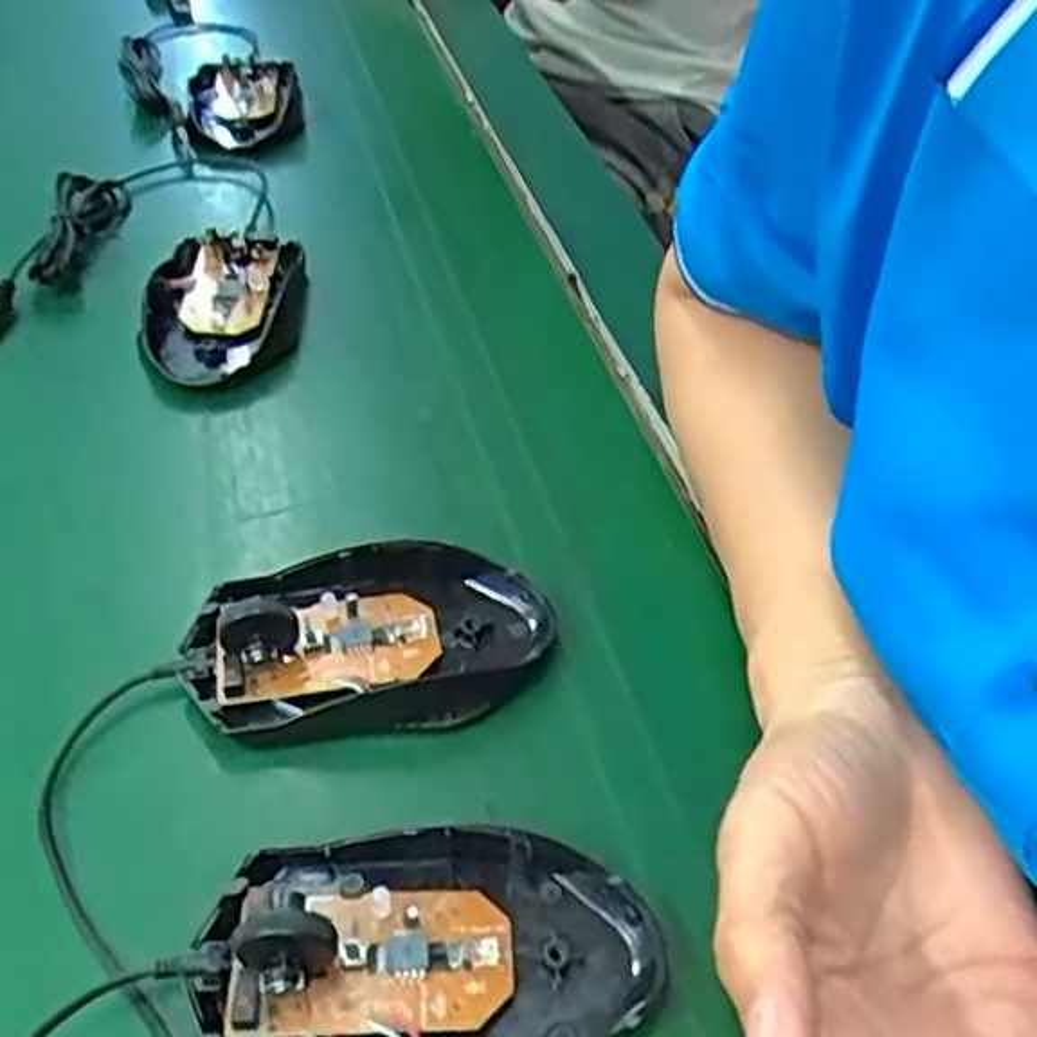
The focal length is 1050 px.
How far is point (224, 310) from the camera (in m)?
0.45
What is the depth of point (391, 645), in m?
0.32
